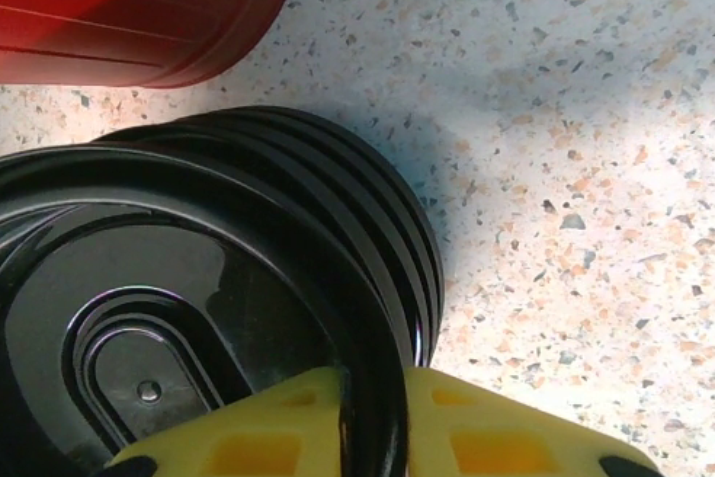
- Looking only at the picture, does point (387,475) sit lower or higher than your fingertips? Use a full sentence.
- In the picture, point (387,475) appears lower than the fingertips.
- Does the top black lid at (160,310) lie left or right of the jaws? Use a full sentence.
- To reach the top black lid at (160,310), the hand has to go left.
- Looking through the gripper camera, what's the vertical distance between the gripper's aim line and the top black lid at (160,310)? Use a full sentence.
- Looking through the wrist camera, the vertical separation between the gripper's forward line and the top black lid at (160,310) is 0.7cm up.
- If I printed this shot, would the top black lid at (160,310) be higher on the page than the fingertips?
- Yes.
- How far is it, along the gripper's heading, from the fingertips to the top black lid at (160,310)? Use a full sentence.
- In the pointing direction, the distance still to close between the jaws and the top black lid at (160,310) is 1.3cm.
